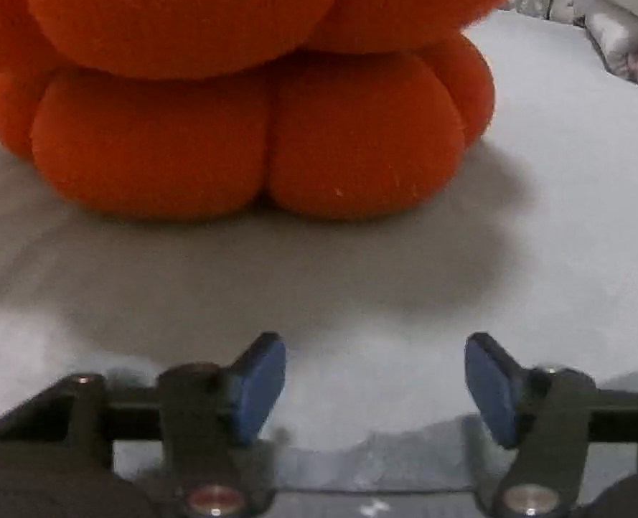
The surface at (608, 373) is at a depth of 20.6 centimetres.
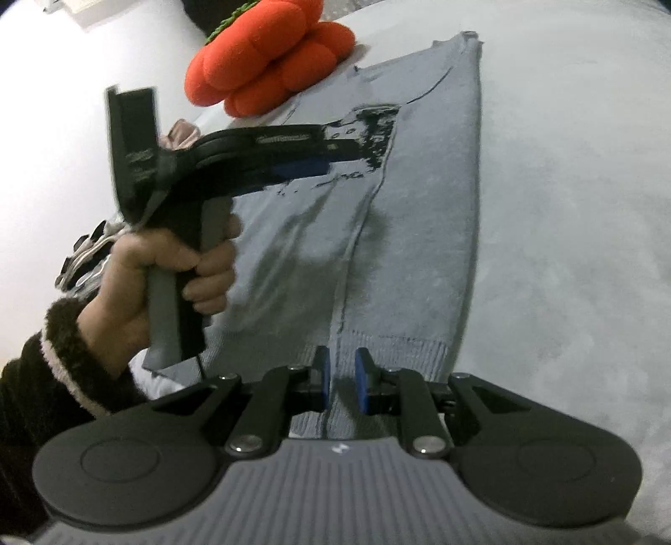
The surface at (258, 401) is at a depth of 7.3 centimetres.
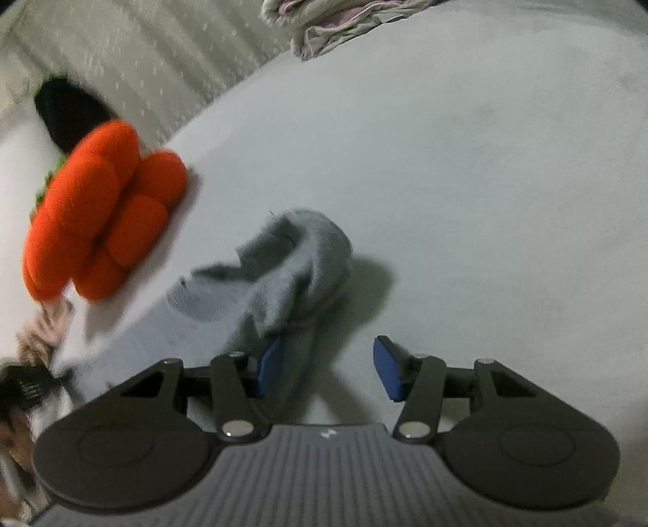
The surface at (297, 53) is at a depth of 70.3 centimetres.
